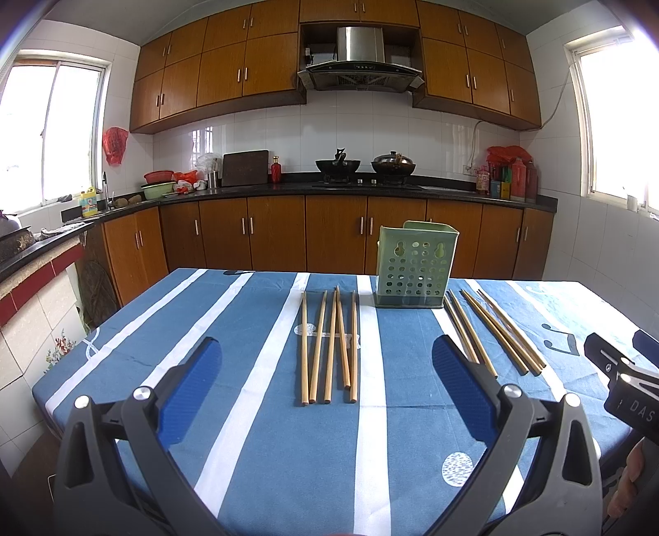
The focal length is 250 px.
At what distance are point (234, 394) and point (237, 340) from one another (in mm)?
105

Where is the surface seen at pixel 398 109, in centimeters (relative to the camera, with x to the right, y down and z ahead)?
(58.5, -132.9, 174.3)

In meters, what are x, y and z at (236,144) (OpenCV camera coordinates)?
(-0.815, -1.103, 1.937)

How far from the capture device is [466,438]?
0.182 meters

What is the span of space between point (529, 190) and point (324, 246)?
69.11 inches

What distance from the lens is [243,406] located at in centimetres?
23.1

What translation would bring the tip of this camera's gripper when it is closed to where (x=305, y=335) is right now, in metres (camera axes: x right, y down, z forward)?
(-0.033, 0.061, 0.223)

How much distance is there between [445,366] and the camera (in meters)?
0.097

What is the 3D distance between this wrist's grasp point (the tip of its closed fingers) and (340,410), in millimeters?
152

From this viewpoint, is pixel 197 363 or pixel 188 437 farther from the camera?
pixel 188 437

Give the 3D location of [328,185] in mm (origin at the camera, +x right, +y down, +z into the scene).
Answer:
(2, -545, 1596)

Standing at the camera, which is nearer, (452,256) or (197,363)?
(197,363)

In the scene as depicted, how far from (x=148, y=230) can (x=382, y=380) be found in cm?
188.2

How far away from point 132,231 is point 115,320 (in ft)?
4.532

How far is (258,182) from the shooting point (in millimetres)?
1963

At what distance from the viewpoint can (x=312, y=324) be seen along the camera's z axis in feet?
1.271

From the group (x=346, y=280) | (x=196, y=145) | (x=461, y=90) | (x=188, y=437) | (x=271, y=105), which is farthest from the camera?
(x=196, y=145)

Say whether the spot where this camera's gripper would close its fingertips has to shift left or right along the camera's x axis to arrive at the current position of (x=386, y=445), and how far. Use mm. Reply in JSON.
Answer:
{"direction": "right", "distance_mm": 54}

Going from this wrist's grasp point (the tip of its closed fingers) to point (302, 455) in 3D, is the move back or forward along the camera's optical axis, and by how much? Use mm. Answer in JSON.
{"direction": "forward", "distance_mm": 51}

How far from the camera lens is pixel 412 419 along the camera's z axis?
0.711 ft

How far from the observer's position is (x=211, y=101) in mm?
1466

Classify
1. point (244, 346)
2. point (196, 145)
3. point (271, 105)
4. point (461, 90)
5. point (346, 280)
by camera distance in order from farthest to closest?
point (196, 145) > point (271, 105) > point (461, 90) > point (346, 280) > point (244, 346)

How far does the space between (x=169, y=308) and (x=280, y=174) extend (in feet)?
5.778

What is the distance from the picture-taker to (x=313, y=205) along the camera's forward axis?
4.997 ft

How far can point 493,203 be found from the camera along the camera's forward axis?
1415 millimetres

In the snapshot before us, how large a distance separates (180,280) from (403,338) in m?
0.503
